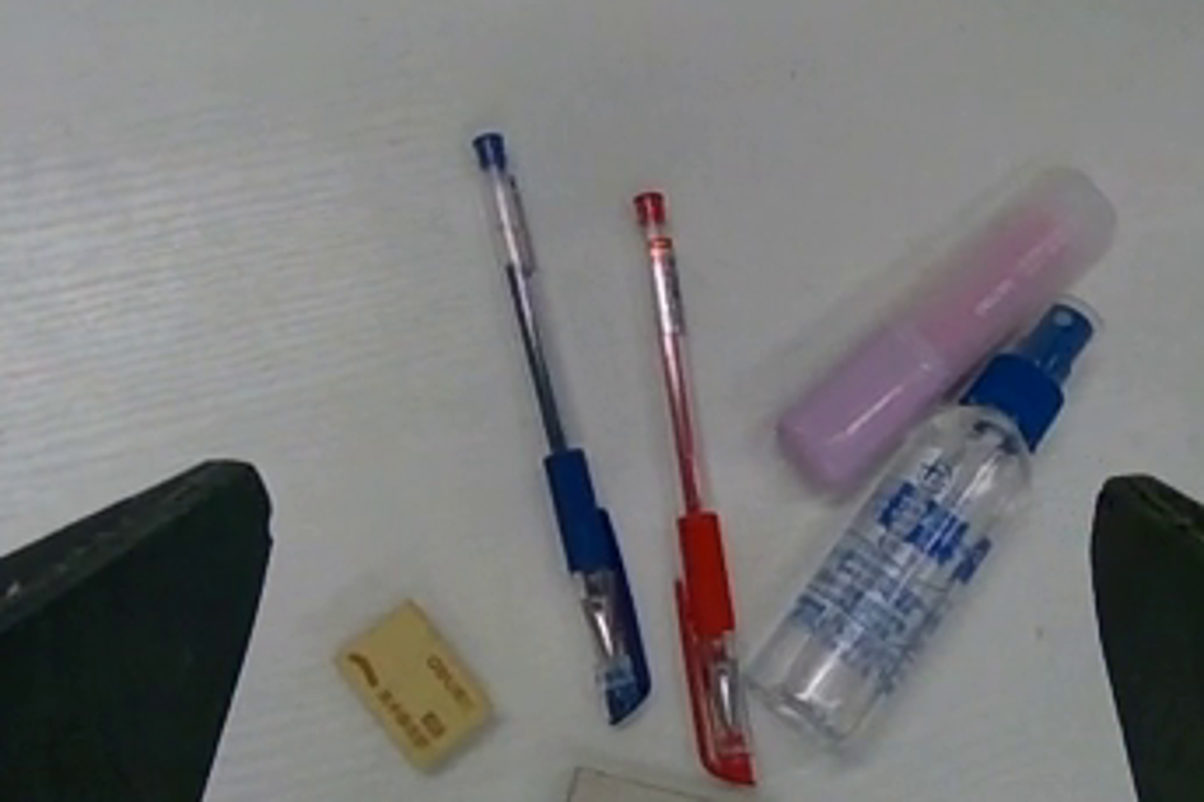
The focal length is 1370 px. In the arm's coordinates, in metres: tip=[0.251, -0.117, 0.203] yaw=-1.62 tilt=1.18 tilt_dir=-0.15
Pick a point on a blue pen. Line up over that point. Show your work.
Blue pen: at (547, 418)
Where the gripper would land: (515, 626)
Error right in the picture ≈ 0.006 m
Error up in the picture ≈ 0.049 m
Picture right, in the arm's axes = (cos(yaw), sin(yaw)) = (cos(-1.62), sin(-1.62)) = (-0.049, -0.999)
Picture up, in the arm's axes = (-sin(yaw), cos(yaw)) = (0.999, -0.049)
Move = error right × picture right + error up × picture up = 0.006 × (-0.049, -0.999) + 0.049 × (0.999, -0.049) = (0.049, -0.008) m
New position = tip + move = (0.251, -0.117) + (0.049, -0.008) = (0.300, -0.125) m
Length of the move = √(0.049² + (-0.008)²) = 0.050 m
Lined up before moving (within 0.02 m)? 0.050 ≥ 0.02, so no
